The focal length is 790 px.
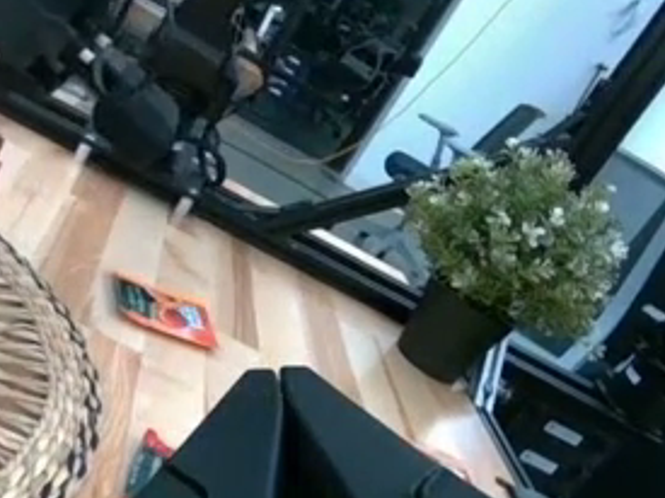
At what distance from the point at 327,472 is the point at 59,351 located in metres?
0.367

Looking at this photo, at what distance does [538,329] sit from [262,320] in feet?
0.839

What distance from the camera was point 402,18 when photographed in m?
4.226

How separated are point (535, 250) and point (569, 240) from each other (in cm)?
3.3

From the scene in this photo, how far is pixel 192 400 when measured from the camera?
0.459 meters

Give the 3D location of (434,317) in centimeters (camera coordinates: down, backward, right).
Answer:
(6.4, -74.7, 9.0)

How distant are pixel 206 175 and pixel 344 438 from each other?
28.16 inches

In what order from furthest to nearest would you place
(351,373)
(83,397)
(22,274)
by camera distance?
(351,373) → (22,274) → (83,397)

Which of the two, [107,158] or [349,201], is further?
[349,201]

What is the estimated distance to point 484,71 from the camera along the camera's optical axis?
174.33 inches

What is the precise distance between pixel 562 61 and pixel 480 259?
3994mm

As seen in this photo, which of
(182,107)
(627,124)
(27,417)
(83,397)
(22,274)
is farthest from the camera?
(627,124)

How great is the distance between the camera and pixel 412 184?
2.484 feet

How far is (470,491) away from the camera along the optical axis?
0.072 metres

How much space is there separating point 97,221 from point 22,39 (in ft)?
0.980

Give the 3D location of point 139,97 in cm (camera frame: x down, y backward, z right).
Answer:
(-7.5, -38.0, -9.6)

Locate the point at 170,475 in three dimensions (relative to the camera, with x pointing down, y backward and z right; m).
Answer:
(0.021, -0.072, -0.015)

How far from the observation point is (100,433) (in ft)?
1.244

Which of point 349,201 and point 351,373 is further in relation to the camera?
point 349,201

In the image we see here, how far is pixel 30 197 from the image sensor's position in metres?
0.576

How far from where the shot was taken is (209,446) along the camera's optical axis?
0.078 meters

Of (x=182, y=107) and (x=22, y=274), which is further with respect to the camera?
(x=182, y=107)

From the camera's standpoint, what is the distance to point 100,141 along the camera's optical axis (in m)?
0.725
